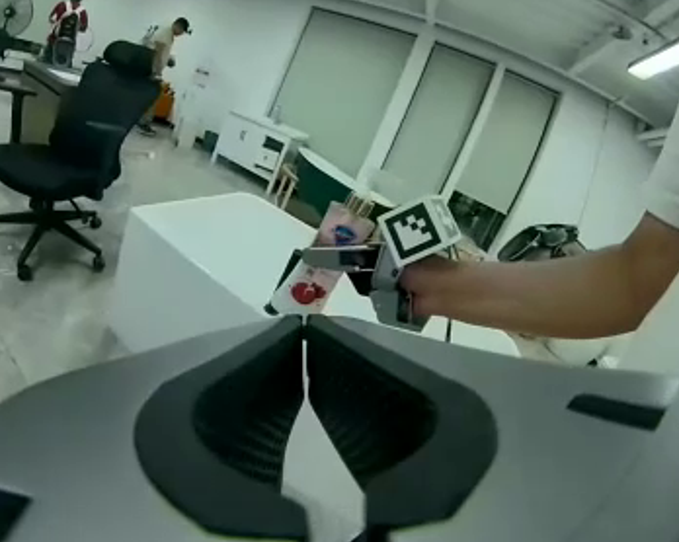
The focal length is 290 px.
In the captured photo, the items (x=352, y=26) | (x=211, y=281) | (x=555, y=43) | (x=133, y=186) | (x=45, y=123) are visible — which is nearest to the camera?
(x=211, y=281)

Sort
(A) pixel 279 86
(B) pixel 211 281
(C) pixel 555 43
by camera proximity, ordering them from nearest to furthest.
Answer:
1. (B) pixel 211 281
2. (C) pixel 555 43
3. (A) pixel 279 86

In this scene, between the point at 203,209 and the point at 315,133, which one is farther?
the point at 315,133

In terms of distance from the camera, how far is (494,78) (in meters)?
2.756

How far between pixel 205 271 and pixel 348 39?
12.156 ft

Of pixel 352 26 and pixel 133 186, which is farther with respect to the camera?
pixel 352 26

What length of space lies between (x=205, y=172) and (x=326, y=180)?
4.657 ft

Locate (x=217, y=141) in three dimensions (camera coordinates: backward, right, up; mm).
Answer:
(-3316, -1573, 1613)

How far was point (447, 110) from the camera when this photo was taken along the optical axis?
3.090 m

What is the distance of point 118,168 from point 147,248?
718 millimetres

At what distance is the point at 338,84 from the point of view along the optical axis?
10.649ft

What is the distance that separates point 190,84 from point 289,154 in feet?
6.433

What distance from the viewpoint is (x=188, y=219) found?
960 mm

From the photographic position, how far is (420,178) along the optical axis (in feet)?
11.380

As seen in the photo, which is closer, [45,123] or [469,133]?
[45,123]

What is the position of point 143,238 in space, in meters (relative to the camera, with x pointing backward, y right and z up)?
(-0.835, -0.626, 0.073)

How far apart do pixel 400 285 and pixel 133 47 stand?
180.1 cm

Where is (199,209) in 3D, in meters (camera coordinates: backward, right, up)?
(-1.060, -0.545, 0.220)

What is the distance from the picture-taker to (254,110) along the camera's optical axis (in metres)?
3.554

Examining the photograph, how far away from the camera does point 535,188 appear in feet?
10.117

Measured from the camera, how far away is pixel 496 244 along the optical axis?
3.425 metres

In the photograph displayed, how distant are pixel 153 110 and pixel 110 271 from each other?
3.920 metres

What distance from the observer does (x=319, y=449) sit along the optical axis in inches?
34.47
